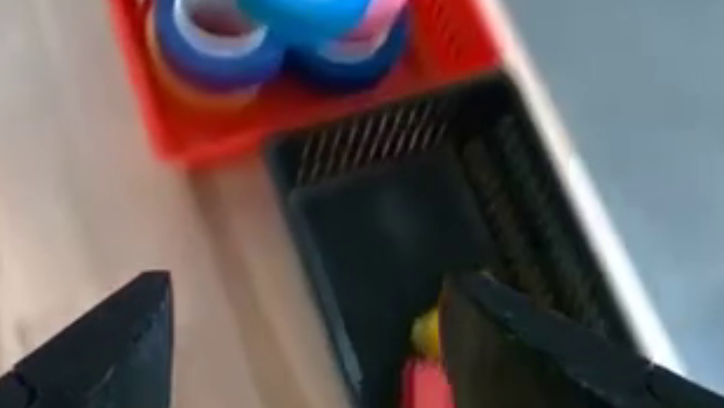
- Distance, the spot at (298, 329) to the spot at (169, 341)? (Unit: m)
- About 0.239 m
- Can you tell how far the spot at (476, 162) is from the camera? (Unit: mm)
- About 355 mm
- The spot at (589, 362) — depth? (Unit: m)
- About 0.079 m
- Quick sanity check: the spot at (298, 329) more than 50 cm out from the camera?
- No
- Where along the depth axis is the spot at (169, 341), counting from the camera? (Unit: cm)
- About 9.7 cm
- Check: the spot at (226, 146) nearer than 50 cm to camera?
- Yes
